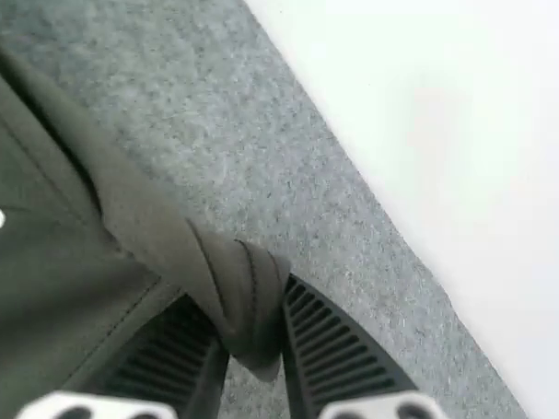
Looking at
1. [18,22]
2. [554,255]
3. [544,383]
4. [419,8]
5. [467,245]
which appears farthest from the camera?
[544,383]

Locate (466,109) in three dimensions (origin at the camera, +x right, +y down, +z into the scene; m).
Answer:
(0.103, -0.055, 0.227)

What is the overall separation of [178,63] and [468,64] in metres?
0.151

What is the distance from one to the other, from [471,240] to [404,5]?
0.150m

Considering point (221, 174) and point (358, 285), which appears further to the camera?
point (358, 285)

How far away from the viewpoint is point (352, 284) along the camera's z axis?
0.258 m

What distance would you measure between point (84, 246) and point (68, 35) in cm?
10.0

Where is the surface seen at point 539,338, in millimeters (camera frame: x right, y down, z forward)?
(181, 90, 285)

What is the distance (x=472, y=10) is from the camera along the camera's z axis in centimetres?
19.6

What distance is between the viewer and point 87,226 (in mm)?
155

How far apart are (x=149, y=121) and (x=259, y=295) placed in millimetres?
122

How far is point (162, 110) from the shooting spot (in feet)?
0.681

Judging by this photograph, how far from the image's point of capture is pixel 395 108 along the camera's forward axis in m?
0.248

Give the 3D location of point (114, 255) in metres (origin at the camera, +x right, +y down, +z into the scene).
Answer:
(-0.062, 0.017, 0.158)

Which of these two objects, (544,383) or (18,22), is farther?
(544,383)

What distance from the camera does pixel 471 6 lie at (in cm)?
19.6

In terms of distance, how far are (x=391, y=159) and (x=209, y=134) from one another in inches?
4.65

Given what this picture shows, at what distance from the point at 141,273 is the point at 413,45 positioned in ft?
0.589

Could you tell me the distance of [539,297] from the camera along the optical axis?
10.44 inches

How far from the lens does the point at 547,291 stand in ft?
0.849

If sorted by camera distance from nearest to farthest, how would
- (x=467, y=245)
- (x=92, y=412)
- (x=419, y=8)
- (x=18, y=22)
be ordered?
1. (x=92, y=412)
2. (x=18, y=22)
3. (x=419, y=8)
4. (x=467, y=245)

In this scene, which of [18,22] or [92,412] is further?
[18,22]

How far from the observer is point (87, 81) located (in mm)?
189
